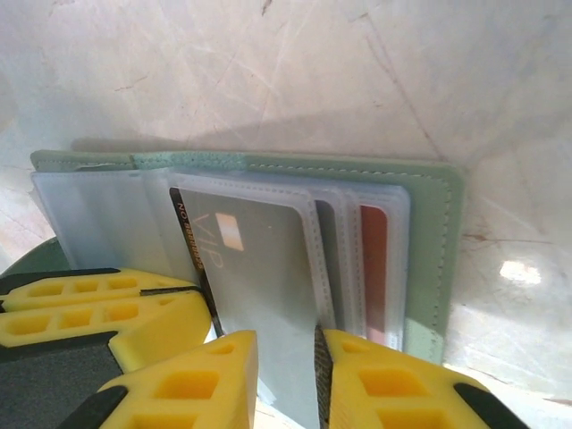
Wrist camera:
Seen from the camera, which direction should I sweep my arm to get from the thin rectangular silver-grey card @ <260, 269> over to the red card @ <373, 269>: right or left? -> right
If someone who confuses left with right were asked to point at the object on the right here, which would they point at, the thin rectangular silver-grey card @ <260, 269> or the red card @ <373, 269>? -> the thin rectangular silver-grey card
